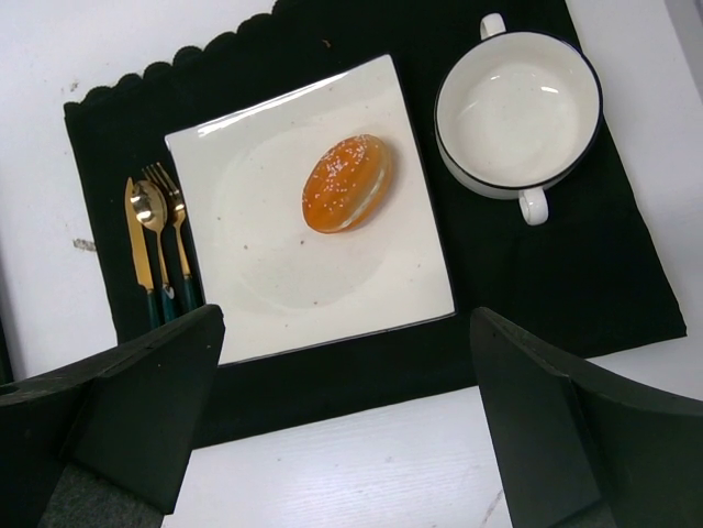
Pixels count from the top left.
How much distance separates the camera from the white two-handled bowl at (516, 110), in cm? The depth is 32.6 cm.
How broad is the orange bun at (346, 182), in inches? It's about 2.2 in across.
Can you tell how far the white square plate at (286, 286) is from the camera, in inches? Depth: 14.4 in.
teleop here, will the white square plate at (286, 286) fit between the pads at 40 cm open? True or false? True
